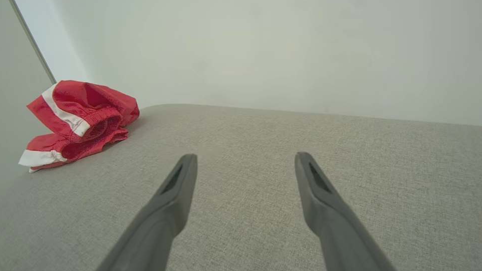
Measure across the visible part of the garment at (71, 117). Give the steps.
True span ≈ 12.3 cm
Endpoints: (59, 82), (86, 156)
Span in the image = √((86 − 59)² + (156 − 82)²) = 79 px
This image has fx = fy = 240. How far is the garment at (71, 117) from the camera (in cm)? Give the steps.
Distance = focal length × true span ÷ span in the image = 240 × 12.3 ÷ 79 = 37.4 cm
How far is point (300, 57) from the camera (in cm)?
55.3
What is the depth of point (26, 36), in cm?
89.2
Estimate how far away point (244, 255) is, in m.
0.19
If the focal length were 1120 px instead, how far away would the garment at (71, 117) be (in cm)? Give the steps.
Distance = focal length × true span ÷ span in the image = 1120 × 12.3 ÷ 79 = 174.4 cm
